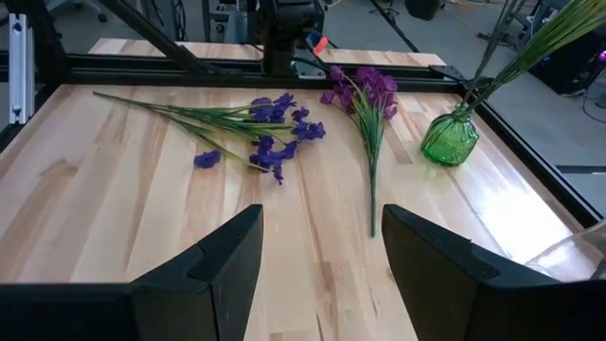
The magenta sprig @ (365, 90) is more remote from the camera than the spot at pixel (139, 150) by 0.10 metres.
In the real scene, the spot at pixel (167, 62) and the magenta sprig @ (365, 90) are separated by 0.35 metres, point to point.
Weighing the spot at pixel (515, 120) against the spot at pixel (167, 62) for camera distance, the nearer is the spot at pixel (167, 62).
